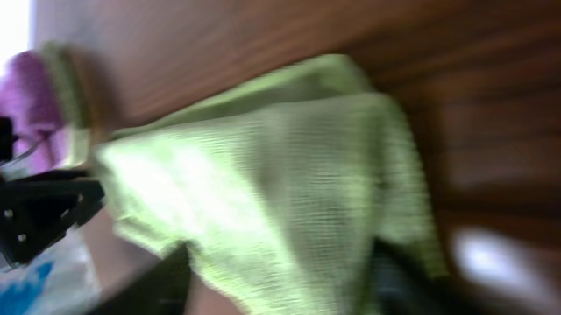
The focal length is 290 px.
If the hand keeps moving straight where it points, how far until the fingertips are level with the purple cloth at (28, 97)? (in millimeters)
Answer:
Measured along the approach axis, the fingertips are short of the purple cloth at (28, 97) by 271mm.
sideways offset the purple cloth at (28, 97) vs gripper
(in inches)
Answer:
Seen from the wrist camera, the purple cloth at (28, 97) is offset from the fingertips by 12.1in to the left.
